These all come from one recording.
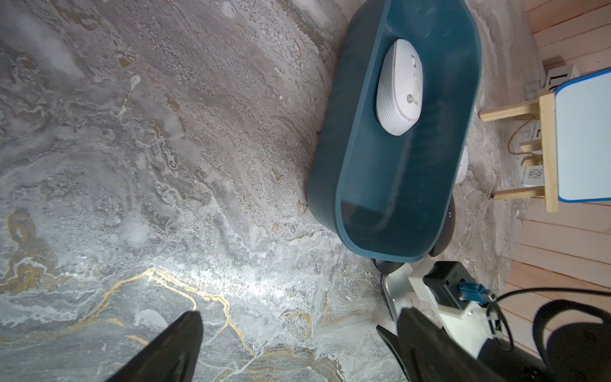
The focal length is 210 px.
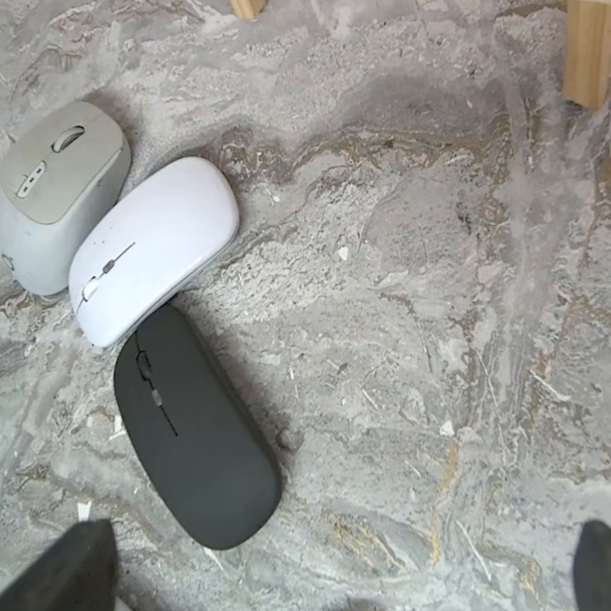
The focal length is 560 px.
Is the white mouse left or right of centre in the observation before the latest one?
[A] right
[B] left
A
